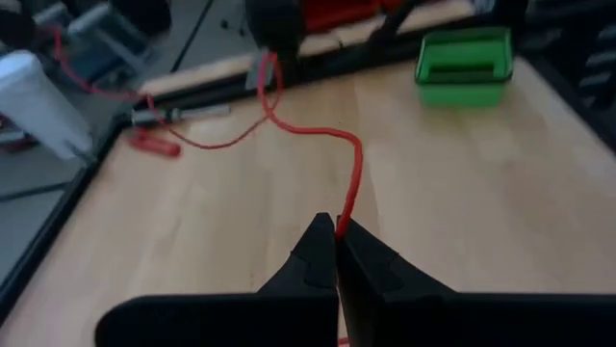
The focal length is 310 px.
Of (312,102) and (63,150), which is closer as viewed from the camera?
(312,102)

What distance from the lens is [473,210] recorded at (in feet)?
1.05

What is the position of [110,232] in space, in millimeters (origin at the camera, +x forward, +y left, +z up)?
(442, 286, -81)

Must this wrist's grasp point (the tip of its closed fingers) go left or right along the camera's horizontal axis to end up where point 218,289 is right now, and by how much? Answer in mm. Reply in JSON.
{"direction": "left", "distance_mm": 109}

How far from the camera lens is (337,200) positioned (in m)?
0.38

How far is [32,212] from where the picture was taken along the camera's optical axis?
6.258 ft

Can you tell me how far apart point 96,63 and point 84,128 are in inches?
27.94

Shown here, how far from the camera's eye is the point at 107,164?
560mm

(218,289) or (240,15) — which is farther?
(240,15)

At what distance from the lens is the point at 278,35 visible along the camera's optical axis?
1.612ft

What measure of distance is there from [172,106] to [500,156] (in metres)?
0.56

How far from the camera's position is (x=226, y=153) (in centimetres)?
49.0

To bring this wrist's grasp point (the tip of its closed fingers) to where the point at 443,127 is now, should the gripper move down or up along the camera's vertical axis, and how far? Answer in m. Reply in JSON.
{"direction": "up", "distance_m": 0.083}

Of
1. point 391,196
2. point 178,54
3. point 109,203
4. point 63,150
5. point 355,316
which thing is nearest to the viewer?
point 355,316

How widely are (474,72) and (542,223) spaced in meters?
0.26

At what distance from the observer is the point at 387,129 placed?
1.415 feet

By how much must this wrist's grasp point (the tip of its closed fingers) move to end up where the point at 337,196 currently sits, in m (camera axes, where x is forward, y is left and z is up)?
(0.269, -0.023, -0.005)

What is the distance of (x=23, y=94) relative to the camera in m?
1.87

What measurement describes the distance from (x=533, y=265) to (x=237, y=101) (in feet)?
1.66

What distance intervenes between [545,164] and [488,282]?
0.16 metres

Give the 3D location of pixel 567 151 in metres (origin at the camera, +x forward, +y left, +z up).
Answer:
(0.337, -0.281, 0.027)

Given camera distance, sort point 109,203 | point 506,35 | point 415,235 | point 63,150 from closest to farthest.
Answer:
point 415,235 < point 506,35 < point 109,203 < point 63,150

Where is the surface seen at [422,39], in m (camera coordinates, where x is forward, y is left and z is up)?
(0.533, -0.193, 0.236)

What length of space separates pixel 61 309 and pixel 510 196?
53.2 centimetres

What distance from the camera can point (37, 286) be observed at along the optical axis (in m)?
0.41

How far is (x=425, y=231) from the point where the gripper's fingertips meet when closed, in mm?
239

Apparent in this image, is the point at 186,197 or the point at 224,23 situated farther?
the point at 224,23
